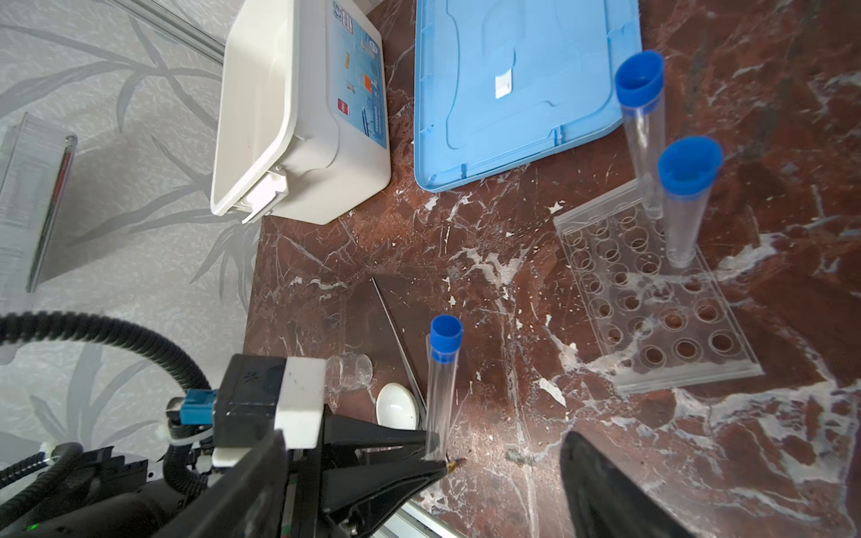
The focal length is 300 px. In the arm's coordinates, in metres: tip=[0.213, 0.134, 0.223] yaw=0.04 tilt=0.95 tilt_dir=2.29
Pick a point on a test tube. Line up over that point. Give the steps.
Test tube: at (692, 159)
Spot straight below the gripper: (584, 380)
Gap right in the picture ≈ 0.078 m
Gap up in the picture ≈ 0.085 m
Picture right, in the arm's axes = (cos(yaw), sin(yaw)) = (cos(0.04), sin(0.04)) = (0.999, 0.040)
Picture up, in the arm's axes = (-sin(yaw), cos(yaw)) = (-0.040, 0.999)
Move = gap right · picture right + gap up · picture up = 0.078 · (0.999, 0.040) + 0.085 · (-0.040, 0.999) = (0.075, 0.088) m
Goal = tip + move = (0.213, 0.134) + (0.075, 0.088) = (0.288, 0.222) m
Length of the move = √(0.075² + 0.088²) = 0.116 m
Lined up before the move (within 0.02 m)? 0.116 ≥ 0.02, so no
